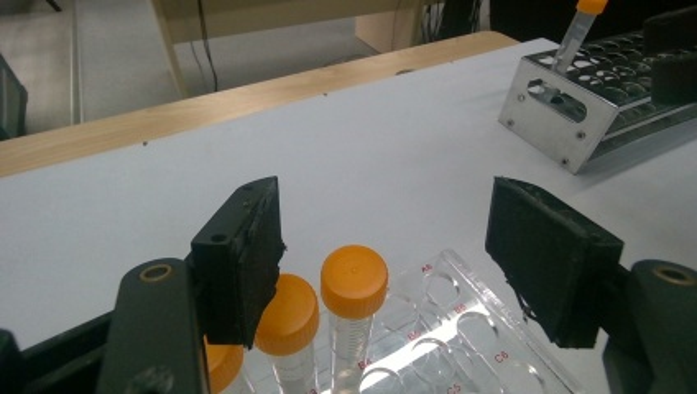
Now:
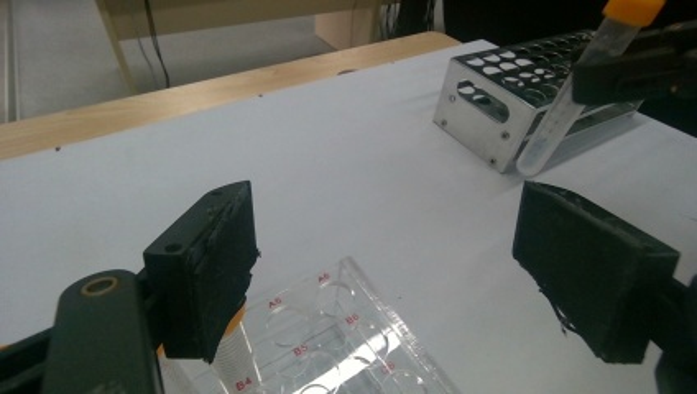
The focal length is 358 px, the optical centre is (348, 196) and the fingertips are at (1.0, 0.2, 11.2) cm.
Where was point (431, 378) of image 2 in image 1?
[546, 369]
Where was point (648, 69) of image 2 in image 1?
out of view
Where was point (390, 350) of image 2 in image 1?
[501, 340]
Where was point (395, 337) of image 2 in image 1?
[504, 328]
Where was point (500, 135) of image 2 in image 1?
[575, 135]
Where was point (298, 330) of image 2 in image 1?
[407, 317]
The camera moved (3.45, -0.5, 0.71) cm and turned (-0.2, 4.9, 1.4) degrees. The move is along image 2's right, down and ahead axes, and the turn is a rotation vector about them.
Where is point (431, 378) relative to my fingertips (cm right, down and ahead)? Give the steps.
Match in image 1: (546, 369)
Lens distortion: small
With the camera's turn undone = (546, 369) rotated by (0.2, -4.9, -1.4) degrees = (511, 356)
Disparity in x = 511 - 431 = 80 px
Pixels from centre = 511 - 348 = 163 px
Depth = (focal length * move right - pixels from centre * move ahead) / disparity = (358 * 3.45 - 163 * 0.71) / 80 = (1235.1 - 115.73) / 80 = 1119.37 / 80 = 14.0 cm
Right of the camera = (x - centre x) * depth / focal length = (431 - 348) * 14.0 / 358 = 3.2 cm
Down from the camera = (y - centre y) * depth / focal length = (378 - 196) * 14.0 / 358 = 7.1 cm
From the fingertips = (right, down, depth) - fingertips = (3.2, 7.1, 14.0) - (1.0, 0.2, 11.2) = (2.2, 6.9, 2.8) cm
Between the fingers? no
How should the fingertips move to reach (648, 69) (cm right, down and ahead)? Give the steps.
Match in image 1: out of view, so can't triangulate
Depth: about 17.1 cm
Right of the camera: about 14.5 cm
Down from the camera: about -6.2 cm
From the fingertips = (right, down, depth) - fingertips = (14.5, -6.2, 17.1) - (1.0, 0.2, 11.2) = (13.5, -6.4, 5.9) cm
Between the fingers? no
